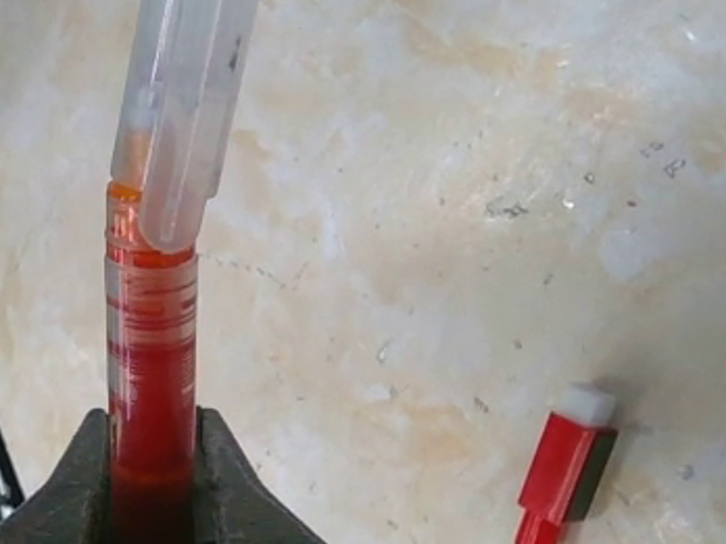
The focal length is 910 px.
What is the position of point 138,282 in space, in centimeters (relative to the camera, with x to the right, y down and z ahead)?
(-2.3, 0.1, 9.0)

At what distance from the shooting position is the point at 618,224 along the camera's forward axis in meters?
0.22

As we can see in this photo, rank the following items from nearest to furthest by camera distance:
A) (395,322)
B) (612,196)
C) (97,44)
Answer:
(612,196), (395,322), (97,44)

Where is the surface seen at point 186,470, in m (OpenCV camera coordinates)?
(-0.021, 0.023, 0.104)

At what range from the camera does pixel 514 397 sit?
233 mm

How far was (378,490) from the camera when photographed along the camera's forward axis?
0.832ft

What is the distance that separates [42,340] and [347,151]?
0.17m

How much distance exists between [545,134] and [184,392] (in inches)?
6.29

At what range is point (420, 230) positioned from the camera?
0.836 feet

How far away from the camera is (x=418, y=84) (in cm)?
26.1

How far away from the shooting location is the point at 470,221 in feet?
0.81

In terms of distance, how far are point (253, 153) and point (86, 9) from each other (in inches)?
4.84

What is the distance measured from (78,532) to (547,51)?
0.612 ft

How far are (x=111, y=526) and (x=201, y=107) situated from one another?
0.144 feet

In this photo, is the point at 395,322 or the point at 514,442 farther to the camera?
the point at 395,322

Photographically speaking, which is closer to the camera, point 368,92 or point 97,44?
point 368,92

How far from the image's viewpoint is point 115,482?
4.03 inches

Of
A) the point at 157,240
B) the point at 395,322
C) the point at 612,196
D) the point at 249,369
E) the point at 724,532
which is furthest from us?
the point at 249,369

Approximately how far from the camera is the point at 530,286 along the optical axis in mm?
234

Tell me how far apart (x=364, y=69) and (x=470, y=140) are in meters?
0.04

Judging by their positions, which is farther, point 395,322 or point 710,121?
point 395,322

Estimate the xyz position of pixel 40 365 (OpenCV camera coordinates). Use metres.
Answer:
(-0.134, 0.039, 0.358)

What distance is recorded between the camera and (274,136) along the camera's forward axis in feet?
0.96
